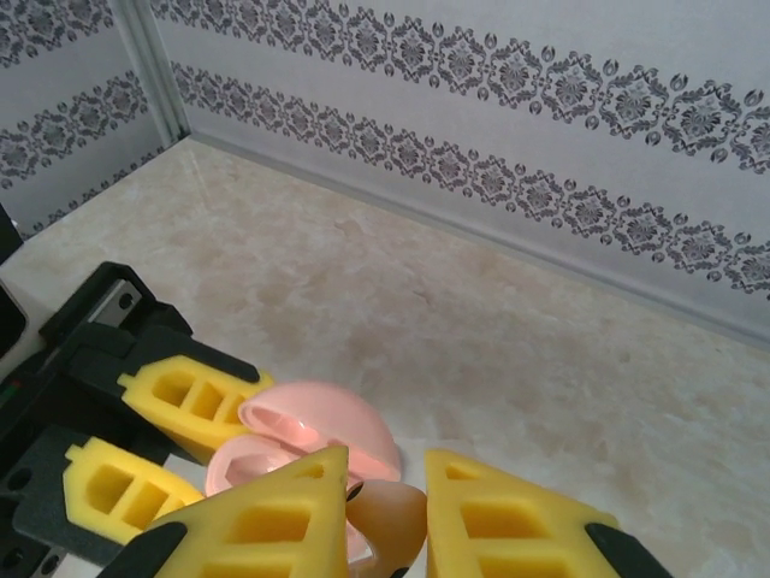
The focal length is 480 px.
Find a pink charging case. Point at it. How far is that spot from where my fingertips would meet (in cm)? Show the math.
Where the fingertips would meet: at (388, 473), depth ≈ 9.3 cm
Pink charging case: at (297, 418), depth ≈ 12.4 cm
Ahead = object depth - fingertip depth = 12.4 - 9.3 = 3.1 cm
Right of the fingertips ≈ -2.4 cm
Down from the fingertips ≈ -0.3 cm
Distance = √(ahead² + right² + down²) = √(3.1² + (-2.4)² + (-0.3)²) = 3.9 cm
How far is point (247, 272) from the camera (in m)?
0.589
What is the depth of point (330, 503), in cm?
6.9
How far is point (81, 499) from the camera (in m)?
0.120
